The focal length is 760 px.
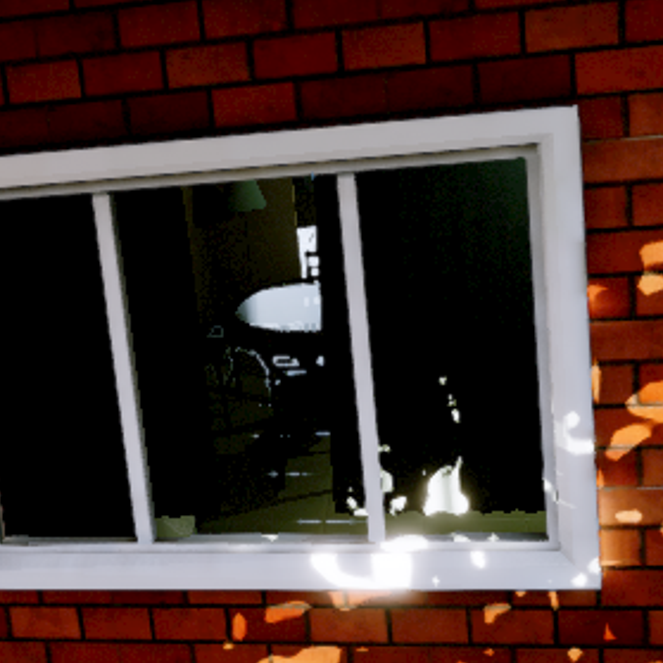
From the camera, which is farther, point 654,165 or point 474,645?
point 474,645

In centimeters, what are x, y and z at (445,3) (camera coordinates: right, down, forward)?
(31, -89, 195)

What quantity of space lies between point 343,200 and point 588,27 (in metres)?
0.81

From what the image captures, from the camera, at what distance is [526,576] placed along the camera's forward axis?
245cm

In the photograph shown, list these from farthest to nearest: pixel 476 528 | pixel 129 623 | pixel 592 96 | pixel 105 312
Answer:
1. pixel 476 528
2. pixel 129 623
3. pixel 105 312
4. pixel 592 96

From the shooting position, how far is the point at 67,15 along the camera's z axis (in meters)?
2.03

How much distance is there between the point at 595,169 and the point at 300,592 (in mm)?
1559

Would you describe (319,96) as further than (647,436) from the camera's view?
No

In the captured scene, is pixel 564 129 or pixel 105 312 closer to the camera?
pixel 564 129

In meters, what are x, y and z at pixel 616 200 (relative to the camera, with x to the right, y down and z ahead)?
(0.77, -0.37, 2.09)

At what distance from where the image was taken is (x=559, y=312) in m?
2.18

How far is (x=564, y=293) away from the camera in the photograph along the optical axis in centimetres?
216

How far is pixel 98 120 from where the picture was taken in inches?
83.6

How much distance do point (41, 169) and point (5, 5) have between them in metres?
0.49

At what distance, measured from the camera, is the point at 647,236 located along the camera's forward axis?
212cm

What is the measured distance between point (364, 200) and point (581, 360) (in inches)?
29.8

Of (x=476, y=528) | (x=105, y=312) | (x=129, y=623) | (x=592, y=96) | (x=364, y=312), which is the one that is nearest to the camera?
(x=592, y=96)

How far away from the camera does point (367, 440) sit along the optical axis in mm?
2387

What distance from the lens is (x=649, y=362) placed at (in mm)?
2229

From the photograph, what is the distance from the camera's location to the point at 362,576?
98.2 inches

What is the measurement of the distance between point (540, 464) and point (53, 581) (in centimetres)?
160

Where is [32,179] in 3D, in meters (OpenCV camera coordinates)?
(-0.90, -0.46, 2.17)

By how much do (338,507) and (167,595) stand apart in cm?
61
